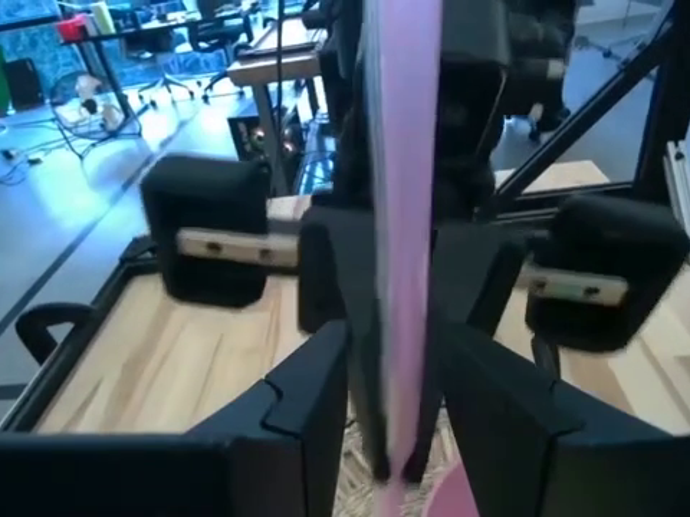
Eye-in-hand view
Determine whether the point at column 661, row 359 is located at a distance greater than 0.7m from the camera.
No.
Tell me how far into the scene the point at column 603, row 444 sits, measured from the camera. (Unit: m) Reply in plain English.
Looks like 0.049m.
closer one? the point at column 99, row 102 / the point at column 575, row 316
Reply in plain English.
The point at column 575, row 316, it seems.
